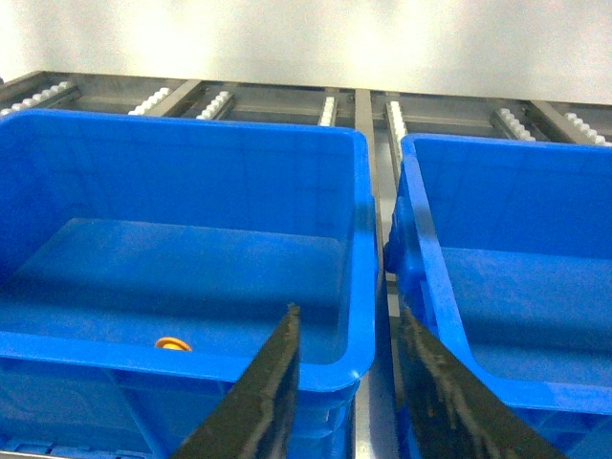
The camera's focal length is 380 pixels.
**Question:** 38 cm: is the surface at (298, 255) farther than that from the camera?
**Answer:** yep

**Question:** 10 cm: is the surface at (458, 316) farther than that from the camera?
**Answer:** yep

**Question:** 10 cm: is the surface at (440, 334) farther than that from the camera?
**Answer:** yep

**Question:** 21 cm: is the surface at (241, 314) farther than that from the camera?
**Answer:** yep

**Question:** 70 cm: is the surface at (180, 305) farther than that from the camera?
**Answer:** nope

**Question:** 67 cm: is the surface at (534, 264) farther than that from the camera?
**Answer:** nope

